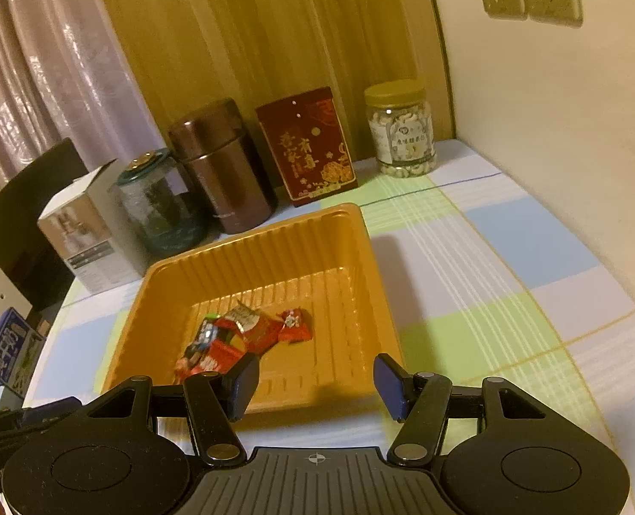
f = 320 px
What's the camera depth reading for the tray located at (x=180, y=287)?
around 37.6 centimeters

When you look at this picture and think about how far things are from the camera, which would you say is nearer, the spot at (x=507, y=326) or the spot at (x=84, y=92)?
the spot at (x=507, y=326)

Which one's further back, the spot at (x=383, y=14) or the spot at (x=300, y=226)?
the spot at (x=383, y=14)

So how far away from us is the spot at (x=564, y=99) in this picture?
around 23.9 centimeters

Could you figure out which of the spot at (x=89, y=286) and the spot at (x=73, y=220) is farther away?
the spot at (x=89, y=286)

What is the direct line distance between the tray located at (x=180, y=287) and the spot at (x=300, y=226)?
around 17.2 centimeters

